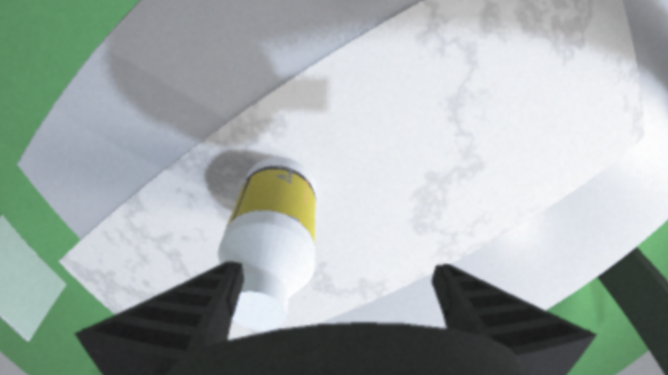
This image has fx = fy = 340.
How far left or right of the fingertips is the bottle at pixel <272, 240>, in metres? 0.032 m left, more or less.
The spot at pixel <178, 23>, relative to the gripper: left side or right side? For the spot at pixel <178, 23>, it's left.
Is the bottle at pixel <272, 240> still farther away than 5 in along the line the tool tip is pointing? No.
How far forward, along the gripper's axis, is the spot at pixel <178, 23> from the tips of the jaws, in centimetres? The spot at pixel <178, 23>: 14.6 cm.
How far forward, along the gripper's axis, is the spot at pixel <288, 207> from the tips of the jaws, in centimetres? 8.6 cm in the pointing direction.
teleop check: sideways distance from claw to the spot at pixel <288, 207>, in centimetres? 2.6 cm left or so.
